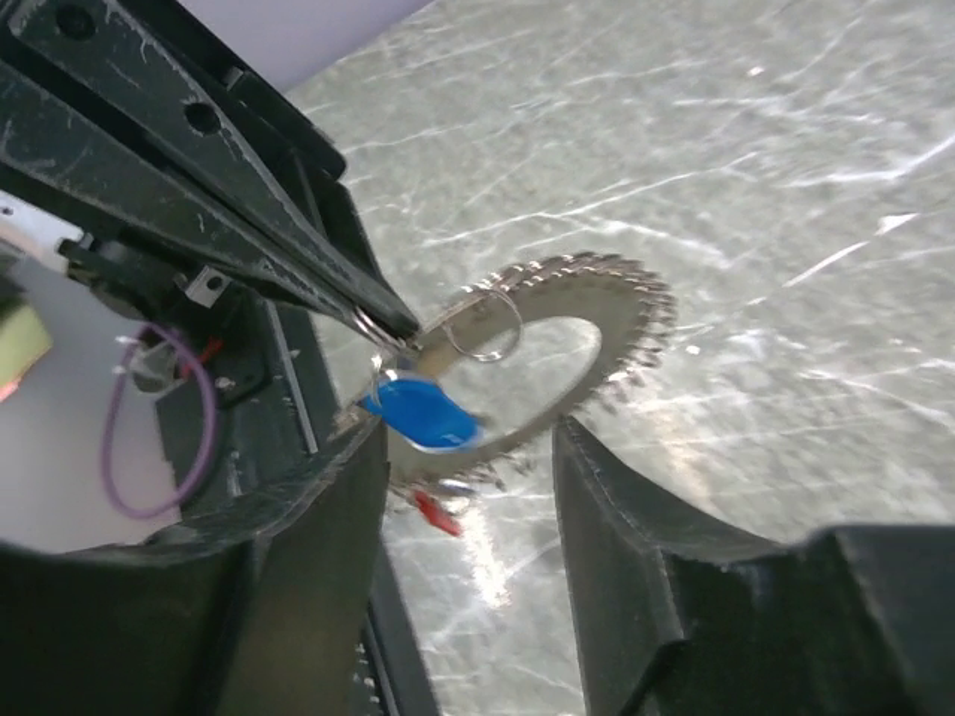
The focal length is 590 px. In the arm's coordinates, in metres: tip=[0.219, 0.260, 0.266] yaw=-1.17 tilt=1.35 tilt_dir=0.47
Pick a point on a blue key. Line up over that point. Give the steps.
Blue key: pixel (415, 409)
Going straight down, the gripper lands at: (606, 558)
Offset right in the image ≈ -0.019 m
Offset up in the image ≈ 0.010 m
Image right, in the arm's axes = (cos(yaw), sin(yaw)) = (cos(-1.17), sin(-1.17)) = (0.390, -0.921)
Image up, in the arm's axes = (-sin(yaw), cos(yaw)) = (0.921, 0.390)
Move = offset right × image right + offset up × image up = -0.019 × (0.390, -0.921) + 0.010 × (0.921, 0.390) = (0.002, 0.021) m
New position = tip + move = (0.219, 0.260) + (0.002, 0.021) = (0.221, 0.281) m
Length of the move = √(0.002² + 0.021²) = 0.021 m
Already lined up (within 0.02 m)? 0.021 ≥ 0.02, so no
